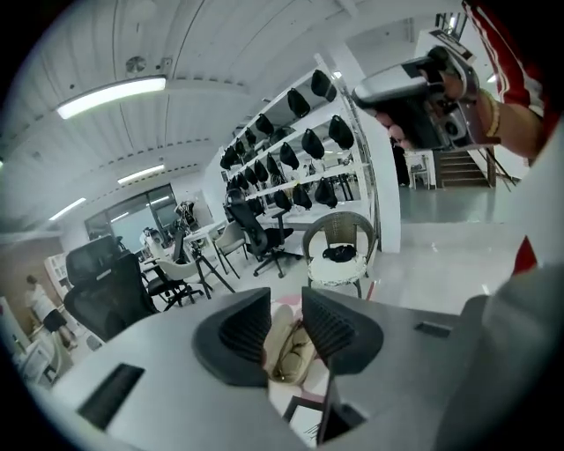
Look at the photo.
Measured from the camera, the case seen at column 279, row 337 is 24.3cm away.
Measured from the camera, the surface at column 343, row 216 is 104.1cm away.
Measured from the camera, the surface at column 390, row 269 is 108.1cm away.
Measured from the camera, the surface at column 238, row 141 is 153.2cm away.
Measured from the camera, the surface at column 291, row 236 is 224.8cm away.
Measured from the camera, the surface at column 383, row 259 is 125.1cm away.
From where the picture was taken, the surface at column 307, row 232 is about 112.1cm away.
